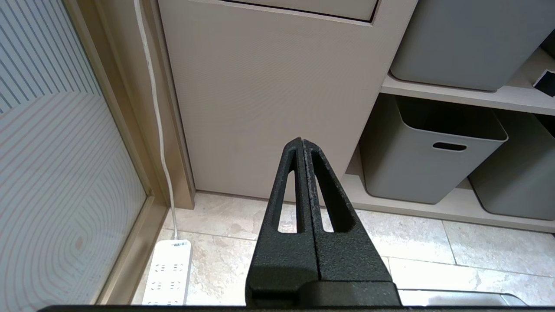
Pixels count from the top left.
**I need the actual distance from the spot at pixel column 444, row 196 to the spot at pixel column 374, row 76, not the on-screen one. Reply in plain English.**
From the spot at pixel column 444, row 196 to the spot at pixel column 374, row 76 it is 51.7 centimeters.

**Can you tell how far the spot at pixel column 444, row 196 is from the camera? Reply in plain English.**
The estimated depth of the spot at pixel column 444, row 196 from the camera is 83.3 centimeters.

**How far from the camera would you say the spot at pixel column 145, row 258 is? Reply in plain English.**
The range from the camera to the spot at pixel column 145, row 258 is 72.4 centimeters.

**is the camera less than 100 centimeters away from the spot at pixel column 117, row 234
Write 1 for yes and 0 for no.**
1

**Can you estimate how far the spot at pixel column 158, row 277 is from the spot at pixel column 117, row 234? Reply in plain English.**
The distance separating the spot at pixel column 117, row 234 and the spot at pixel column 158, row 277 is roughly 15.5 centimeters.

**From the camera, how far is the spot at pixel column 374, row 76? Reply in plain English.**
The estimated depth of the spot at pixel column 374, row 76 from the camera is 52.2 centimeters.

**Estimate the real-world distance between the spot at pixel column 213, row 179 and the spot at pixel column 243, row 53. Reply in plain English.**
The real-world distance between the spot at pixel column 213, row 179 and the spot at pixel column 243, row 53 is approximately 41.8 centimeters.

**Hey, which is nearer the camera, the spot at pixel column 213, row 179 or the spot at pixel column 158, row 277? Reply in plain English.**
Of the two, the spot at pixel column 213, row 179 and the spot at pixel column 158, row 277, the one nearest the camera is the spot at pixel column 158, row 277.

